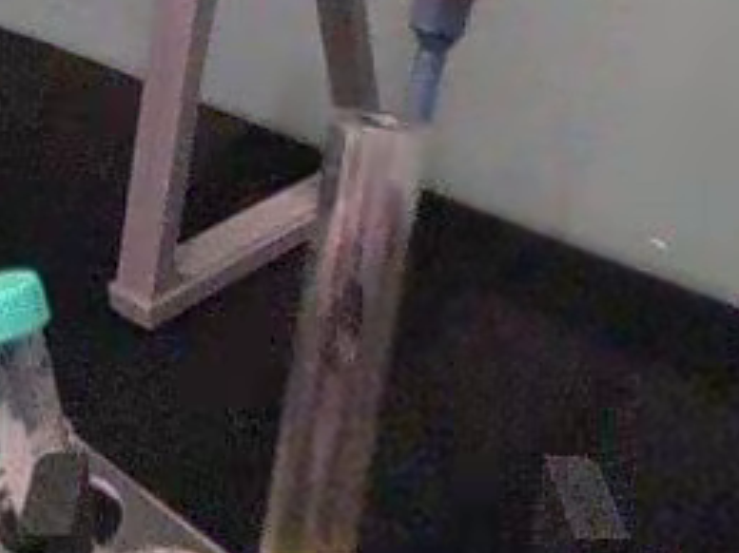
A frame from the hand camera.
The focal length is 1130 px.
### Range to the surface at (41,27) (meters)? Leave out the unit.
0.730

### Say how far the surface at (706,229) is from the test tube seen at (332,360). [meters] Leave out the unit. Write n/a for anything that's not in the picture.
0.320

